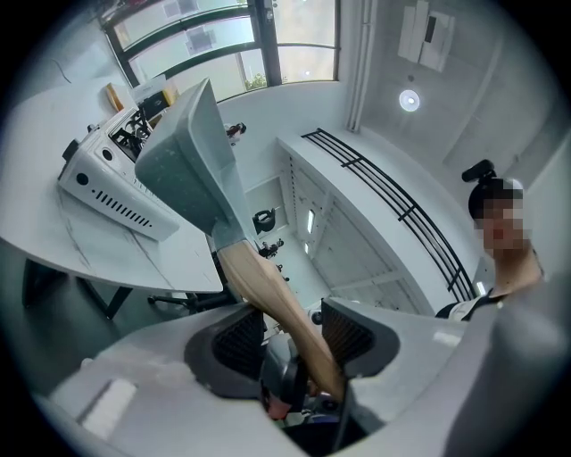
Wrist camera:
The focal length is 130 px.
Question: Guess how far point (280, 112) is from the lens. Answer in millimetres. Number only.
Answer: 2534

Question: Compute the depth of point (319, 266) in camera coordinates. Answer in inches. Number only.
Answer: 238.8

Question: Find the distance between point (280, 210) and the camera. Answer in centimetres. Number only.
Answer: 570.8

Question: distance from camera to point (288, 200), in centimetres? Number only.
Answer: 525.4

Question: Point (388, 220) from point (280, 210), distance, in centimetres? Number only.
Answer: 435.6

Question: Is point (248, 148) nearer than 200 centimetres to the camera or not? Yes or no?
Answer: No

